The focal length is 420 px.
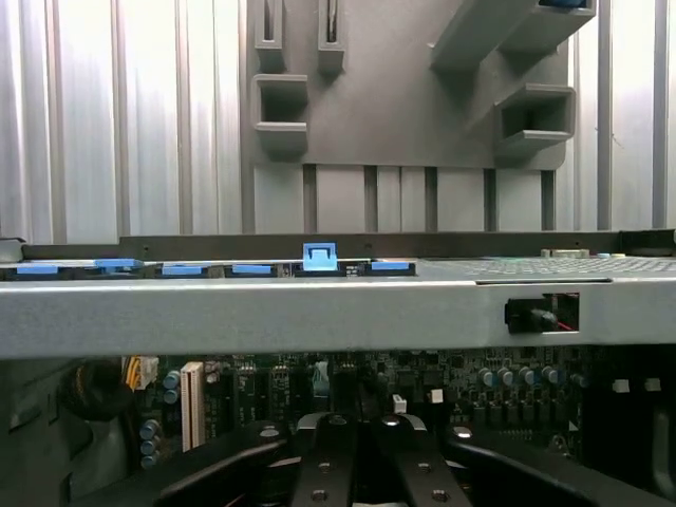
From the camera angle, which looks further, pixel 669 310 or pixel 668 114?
pixel 668 114

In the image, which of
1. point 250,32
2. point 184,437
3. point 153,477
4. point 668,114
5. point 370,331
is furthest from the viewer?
point 668,114

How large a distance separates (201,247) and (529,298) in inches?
7.78

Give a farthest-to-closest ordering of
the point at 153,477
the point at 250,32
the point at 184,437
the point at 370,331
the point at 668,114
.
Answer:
the point at 668,114
the point at 250,32
the point at 184,437
the point at 370,331
the point at 153,477

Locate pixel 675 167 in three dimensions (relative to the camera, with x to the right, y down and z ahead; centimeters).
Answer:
(23.3, -6.3, 28.3)

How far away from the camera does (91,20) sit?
0.843 ft

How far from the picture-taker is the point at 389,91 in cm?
26.6

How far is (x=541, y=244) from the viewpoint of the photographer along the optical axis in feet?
0.851

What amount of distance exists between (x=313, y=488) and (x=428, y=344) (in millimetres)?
43

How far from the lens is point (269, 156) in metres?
0.264

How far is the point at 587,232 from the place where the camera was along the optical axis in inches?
10.33

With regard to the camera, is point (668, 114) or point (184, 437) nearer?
point (184, 437)

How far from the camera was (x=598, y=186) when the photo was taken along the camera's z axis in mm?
281

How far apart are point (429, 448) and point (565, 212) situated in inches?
9.50

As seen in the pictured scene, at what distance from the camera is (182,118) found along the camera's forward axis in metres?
0.262

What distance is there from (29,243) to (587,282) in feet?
0.976

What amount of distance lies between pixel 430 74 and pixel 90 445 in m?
0.288

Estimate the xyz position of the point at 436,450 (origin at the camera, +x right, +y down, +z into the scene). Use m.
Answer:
(0.022, 0.043, 0.092)

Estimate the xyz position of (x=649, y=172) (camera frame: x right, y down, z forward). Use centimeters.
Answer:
(21.5, -5.9, 28.3)

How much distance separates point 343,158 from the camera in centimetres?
26.6

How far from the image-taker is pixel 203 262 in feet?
0.794

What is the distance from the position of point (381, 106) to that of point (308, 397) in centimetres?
18.8

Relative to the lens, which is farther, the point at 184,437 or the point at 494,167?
the point at 494,167
